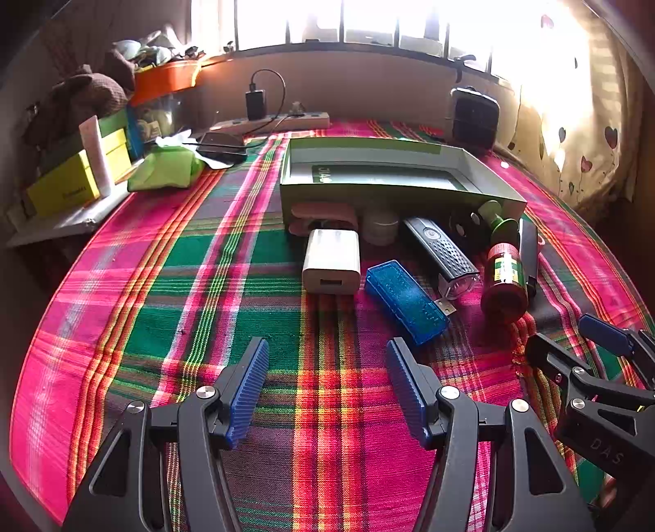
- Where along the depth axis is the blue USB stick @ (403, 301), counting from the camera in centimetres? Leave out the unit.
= 13.1
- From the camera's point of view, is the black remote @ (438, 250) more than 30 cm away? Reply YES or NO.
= NO
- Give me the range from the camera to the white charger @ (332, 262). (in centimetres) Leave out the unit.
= 14.2
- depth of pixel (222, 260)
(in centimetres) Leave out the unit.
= 17.3
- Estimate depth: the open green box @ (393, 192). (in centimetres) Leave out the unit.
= 18.0
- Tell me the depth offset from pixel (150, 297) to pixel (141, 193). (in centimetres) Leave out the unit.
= 12.2
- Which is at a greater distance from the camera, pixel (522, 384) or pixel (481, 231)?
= pixel (481, 231)
